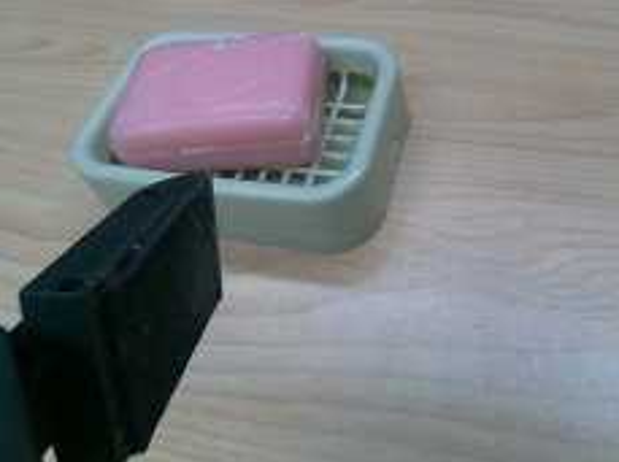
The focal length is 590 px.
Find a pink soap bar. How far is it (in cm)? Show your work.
Location: (223, 95)
Endpoints: (118, 110), (323, 97)
Apparent span = √((323 - 118)² + (110 - 97)²) = 205 px
Physical span ≈ 7.7 cm
Distance from the camera = focal length · physical span / apparent span = 590 · 7.7 / 205 = 22.2 cm
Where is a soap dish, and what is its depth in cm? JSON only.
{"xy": [312, 206], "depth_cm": 20.2}
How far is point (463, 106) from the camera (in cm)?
26.1
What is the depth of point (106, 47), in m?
0.319
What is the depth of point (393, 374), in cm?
19.4
